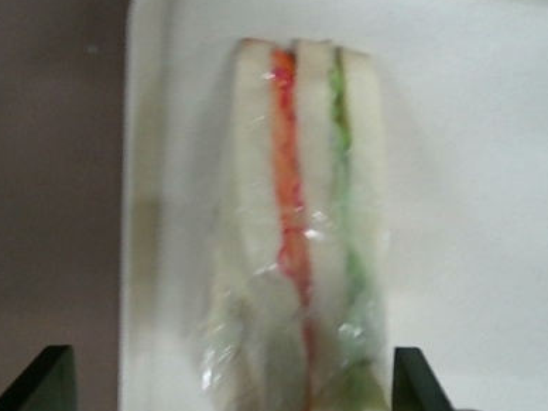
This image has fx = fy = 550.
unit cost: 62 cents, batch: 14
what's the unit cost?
The unit cost is 62 cents.

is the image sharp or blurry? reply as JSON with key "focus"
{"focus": "blurry"}

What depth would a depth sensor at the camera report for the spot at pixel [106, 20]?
20.1 cm

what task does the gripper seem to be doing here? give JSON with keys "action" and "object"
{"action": "picking up or placing", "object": "wrapped sandwich"}

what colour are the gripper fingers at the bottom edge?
The gripper fingers are black.

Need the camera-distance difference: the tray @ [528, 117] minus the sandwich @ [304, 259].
4.5 cm

